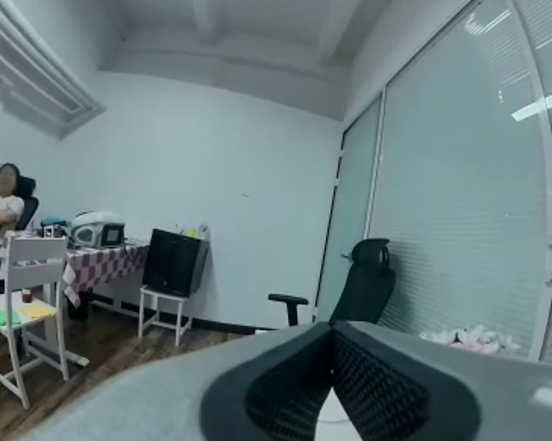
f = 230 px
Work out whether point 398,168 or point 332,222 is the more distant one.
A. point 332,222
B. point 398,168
A. point 332,222
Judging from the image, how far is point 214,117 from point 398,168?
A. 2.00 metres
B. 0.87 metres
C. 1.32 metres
A. 2.00 metres
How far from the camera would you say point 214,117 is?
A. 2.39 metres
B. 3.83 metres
A. 2.39 metres
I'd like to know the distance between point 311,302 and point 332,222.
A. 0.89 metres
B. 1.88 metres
A. 0.89 metres
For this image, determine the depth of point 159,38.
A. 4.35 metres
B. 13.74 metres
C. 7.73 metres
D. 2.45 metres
D. 2.45 metres
